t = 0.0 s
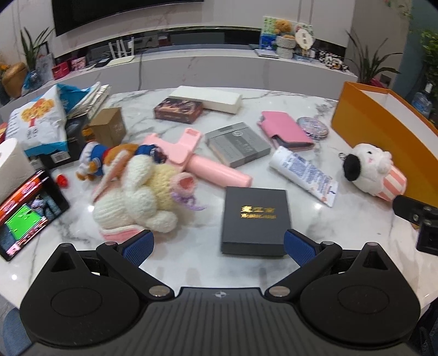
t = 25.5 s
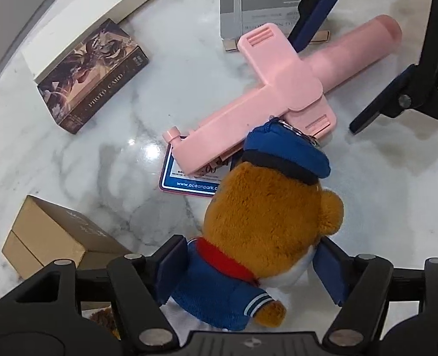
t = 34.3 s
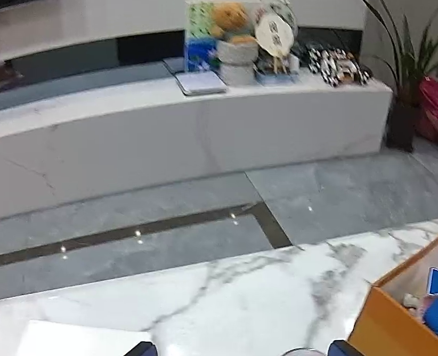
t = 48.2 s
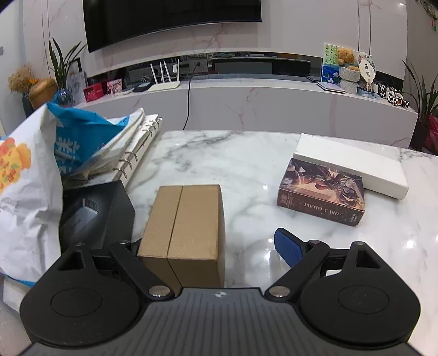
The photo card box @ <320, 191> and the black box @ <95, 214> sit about 20 cm from each other.
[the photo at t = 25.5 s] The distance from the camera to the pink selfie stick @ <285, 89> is 17 cm.
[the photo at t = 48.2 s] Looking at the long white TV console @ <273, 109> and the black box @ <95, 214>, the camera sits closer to the black box.
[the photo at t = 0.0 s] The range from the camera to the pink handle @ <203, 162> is 28 cm.
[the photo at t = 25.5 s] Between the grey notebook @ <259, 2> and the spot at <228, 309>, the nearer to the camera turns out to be the spot at <228, 309>.
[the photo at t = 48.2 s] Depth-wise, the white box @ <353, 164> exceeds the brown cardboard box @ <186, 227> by 9 cm.
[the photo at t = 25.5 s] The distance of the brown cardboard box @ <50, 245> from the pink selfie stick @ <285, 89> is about 15 cm.
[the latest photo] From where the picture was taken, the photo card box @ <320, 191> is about 17 cm away.
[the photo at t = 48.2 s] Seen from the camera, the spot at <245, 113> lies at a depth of 113 cm.
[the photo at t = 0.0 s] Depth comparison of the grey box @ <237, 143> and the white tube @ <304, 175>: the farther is the grey box.
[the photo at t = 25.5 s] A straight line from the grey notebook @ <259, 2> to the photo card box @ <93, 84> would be 14 cm long.
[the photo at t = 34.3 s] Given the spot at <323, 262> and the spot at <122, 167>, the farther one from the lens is the spot at <122, 167>.
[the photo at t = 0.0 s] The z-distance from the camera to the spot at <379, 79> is 140 cm.
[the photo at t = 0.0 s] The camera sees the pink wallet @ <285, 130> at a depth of 34 cm.
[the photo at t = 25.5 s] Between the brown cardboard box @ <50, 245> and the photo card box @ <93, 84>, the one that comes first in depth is the brown cardboard box.
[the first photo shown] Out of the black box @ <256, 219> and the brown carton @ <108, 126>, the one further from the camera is the brown carton.
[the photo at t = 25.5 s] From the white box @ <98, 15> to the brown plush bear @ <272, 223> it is 23 cm.
